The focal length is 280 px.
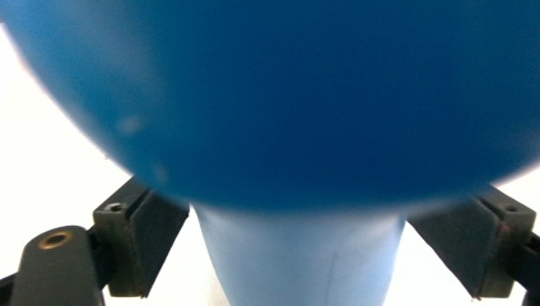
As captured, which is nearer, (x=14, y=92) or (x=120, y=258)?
(x=120, y=258)

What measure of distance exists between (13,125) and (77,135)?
0.237 feet

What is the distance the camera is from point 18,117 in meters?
0.260

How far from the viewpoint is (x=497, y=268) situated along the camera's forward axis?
0.216 ft

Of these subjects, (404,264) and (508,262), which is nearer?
(508,262)

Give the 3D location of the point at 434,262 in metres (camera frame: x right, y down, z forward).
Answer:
(0.087, 0.058, 0.145)

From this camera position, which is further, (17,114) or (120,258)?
(17,114)

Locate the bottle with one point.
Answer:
(299, 128)

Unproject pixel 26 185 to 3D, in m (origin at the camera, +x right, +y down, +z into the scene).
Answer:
(-0.180, 0.024, 0.204)

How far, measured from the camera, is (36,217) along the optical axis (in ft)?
0.604

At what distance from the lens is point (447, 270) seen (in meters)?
0.142

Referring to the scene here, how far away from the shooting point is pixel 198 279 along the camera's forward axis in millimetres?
149

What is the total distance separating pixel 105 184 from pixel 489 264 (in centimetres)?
21.7

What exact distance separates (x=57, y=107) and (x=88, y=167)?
102 mm

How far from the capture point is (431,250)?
0.150 metres

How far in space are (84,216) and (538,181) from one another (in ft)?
0.951

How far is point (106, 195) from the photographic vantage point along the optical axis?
191 mm

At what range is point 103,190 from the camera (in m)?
0.194
